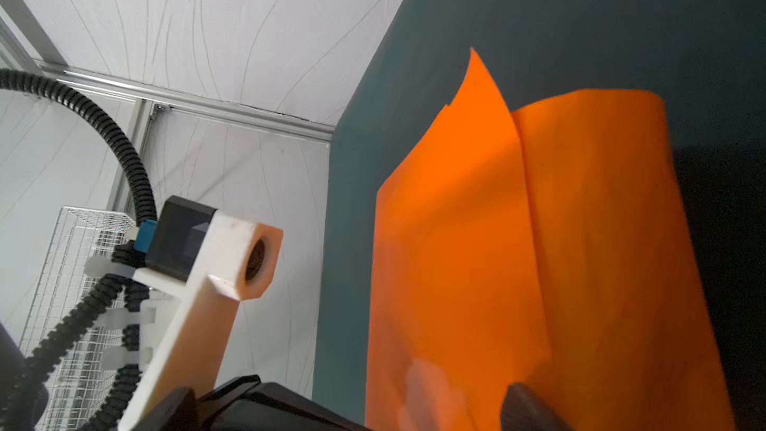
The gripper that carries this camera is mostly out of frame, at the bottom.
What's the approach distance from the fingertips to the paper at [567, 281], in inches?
0.8in

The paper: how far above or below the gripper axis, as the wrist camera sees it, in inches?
up 1.0in

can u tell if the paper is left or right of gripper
right

